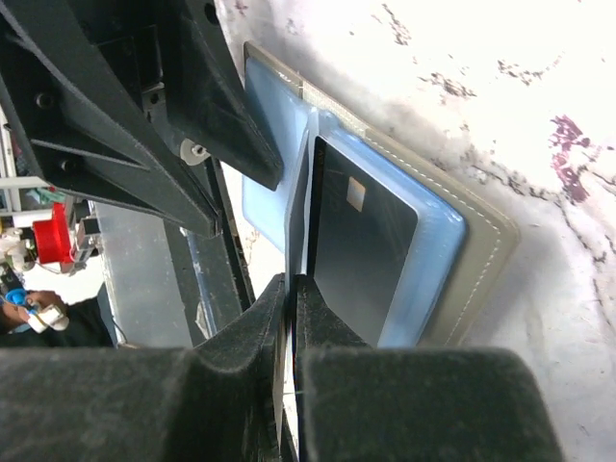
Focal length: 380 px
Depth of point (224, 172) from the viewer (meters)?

Maybe 0.276 m.

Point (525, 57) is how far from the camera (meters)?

That's 0.112 m.

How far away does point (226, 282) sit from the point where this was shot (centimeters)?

30.8 cm, roughly.

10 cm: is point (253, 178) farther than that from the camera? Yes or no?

yes

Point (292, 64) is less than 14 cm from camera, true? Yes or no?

no

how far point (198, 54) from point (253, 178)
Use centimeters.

Around 6.2 cm.

